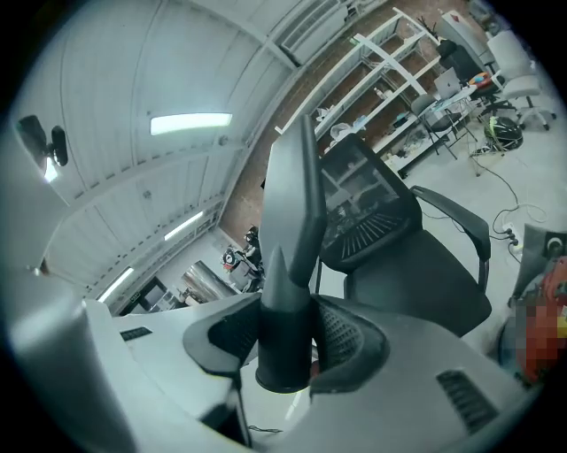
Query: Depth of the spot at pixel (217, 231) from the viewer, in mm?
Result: 5657 millimeters
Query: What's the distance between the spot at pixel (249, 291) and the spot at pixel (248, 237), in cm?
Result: 114.2 centimeters
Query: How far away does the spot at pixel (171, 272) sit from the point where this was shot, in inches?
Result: 152.3 inches
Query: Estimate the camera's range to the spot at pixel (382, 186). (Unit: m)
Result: 0.458 meters
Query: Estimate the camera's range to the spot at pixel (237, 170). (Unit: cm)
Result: 366.9 centimeters
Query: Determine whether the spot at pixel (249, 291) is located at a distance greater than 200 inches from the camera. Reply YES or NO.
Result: NO
